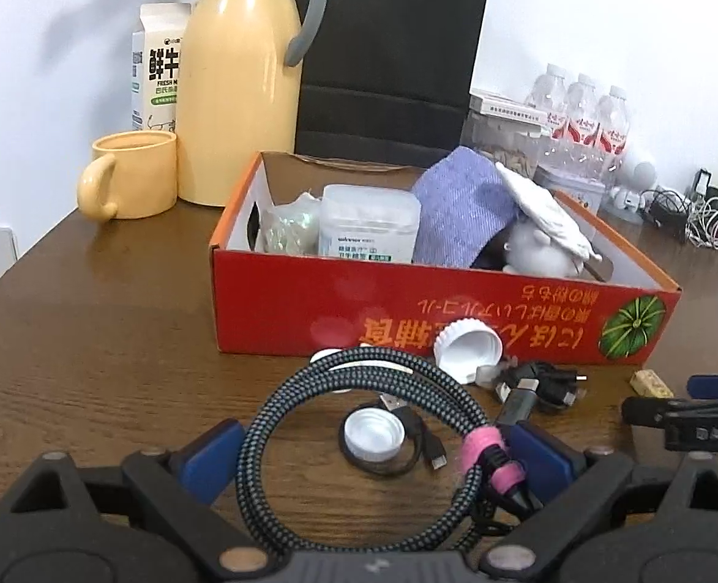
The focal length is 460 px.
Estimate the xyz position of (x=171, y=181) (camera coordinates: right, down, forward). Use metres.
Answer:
(-0.203, -0.120, 0.456)

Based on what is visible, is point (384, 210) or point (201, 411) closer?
point (201, 411)

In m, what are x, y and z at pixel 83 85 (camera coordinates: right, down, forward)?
(-0.471, -0.354, 0.619)

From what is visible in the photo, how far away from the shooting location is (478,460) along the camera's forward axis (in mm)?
129

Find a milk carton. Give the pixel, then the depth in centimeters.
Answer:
[157,70], 47.2 centimeters

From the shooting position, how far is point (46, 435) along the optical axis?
194 millimetres

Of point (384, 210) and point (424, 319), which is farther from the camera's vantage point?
point (384, 210)

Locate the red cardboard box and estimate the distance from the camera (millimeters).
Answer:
[444,309], 267 millimeters

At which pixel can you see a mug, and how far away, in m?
(129,171), 0.410 m

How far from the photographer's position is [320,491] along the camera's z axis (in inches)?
7.78

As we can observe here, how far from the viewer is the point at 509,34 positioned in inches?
24.55

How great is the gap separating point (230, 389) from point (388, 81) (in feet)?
1.550

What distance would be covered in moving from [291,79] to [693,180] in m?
0.820

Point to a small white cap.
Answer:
[374, 435]

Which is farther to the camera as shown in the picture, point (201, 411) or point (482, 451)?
point (201, 411)

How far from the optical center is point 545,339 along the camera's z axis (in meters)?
0.289

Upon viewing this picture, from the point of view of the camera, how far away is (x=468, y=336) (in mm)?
266

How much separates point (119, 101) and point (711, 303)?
935 mm

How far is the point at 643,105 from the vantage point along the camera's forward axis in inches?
26.52

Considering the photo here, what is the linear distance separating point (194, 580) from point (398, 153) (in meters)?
0.605

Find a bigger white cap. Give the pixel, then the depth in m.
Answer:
[469,349], 0.268 m

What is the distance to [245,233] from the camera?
31.7 centimetres

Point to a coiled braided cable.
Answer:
(280,408)
